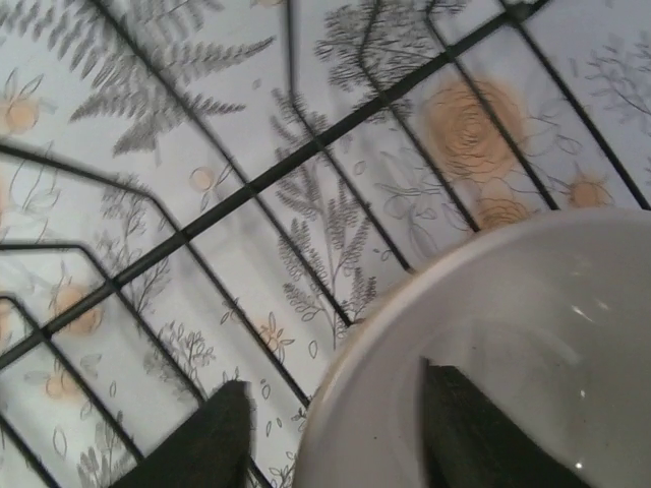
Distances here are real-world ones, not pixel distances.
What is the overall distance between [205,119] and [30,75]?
0.064 metres

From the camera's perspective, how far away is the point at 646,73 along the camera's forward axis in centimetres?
17.4

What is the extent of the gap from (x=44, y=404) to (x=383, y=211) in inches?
5.64

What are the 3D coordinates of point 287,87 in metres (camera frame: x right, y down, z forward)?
(-0.014, -0.058, 0.163)

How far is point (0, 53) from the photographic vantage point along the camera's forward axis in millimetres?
154

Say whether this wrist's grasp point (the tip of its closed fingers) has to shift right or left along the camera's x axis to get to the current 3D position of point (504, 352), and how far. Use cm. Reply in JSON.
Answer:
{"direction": "right", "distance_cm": 6.4}

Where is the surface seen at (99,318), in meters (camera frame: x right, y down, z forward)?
(-0.083, 0.027, 0.158)

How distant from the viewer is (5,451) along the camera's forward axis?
0.156 m

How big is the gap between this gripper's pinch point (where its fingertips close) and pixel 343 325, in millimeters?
70

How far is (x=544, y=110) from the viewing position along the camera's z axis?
171 millimetres

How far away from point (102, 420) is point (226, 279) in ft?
0.226

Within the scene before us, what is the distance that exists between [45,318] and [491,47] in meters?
0.196

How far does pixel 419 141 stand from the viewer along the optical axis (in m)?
0.167

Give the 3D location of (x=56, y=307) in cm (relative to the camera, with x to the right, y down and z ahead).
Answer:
(-9.8, 2.3, 15.7)

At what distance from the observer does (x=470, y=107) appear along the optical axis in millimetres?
168

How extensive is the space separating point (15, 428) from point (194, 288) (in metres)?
0.082

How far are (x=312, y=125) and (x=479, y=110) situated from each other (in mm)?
65

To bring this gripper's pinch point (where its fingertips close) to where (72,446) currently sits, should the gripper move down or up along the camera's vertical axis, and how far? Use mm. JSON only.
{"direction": "down", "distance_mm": 39}

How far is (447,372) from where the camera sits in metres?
0.087

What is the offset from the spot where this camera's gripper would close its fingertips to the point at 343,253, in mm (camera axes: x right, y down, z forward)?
(5, -31, 70)

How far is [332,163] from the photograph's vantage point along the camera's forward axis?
164mm

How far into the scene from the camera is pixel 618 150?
17.4cm
